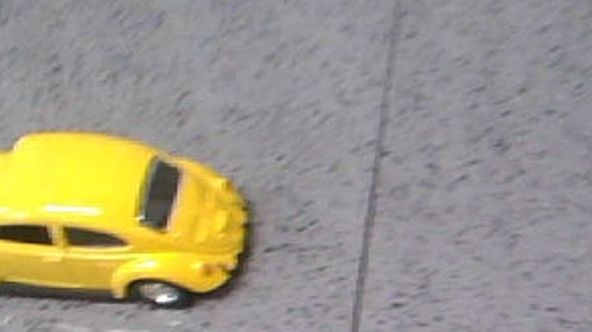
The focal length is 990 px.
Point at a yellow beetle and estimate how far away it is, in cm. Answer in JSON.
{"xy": [71, 212], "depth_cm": 29.2}
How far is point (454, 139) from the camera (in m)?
0.35
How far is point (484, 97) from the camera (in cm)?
36.0
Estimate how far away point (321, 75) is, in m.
0.37
